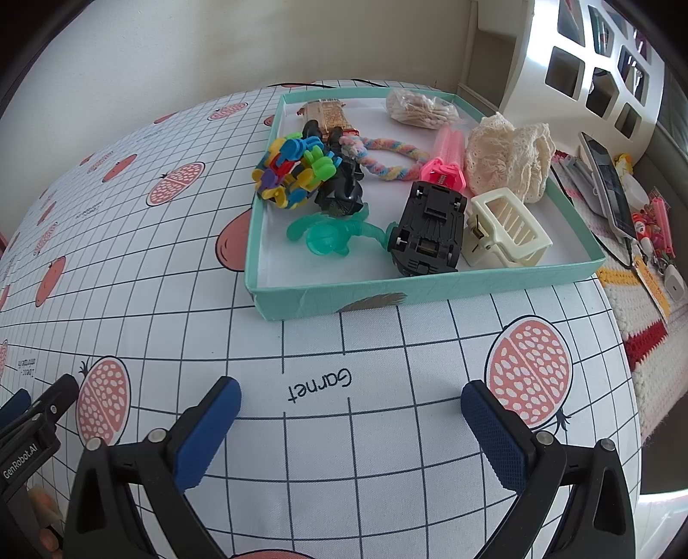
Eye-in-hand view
which one is more distant the surface at (391, 442) or the surface at (420, 250)
Answer: The more distant is the surface at (420, 250).
which one is more distant the surface at (199, 465) or the surface at (296, 366)
Answer: The more distant is the surface at (296, 366).
which one is more distant the surface at (517, 289) or the surface at (365, 374)
Answer: The more distant is the surface at (517, 289).
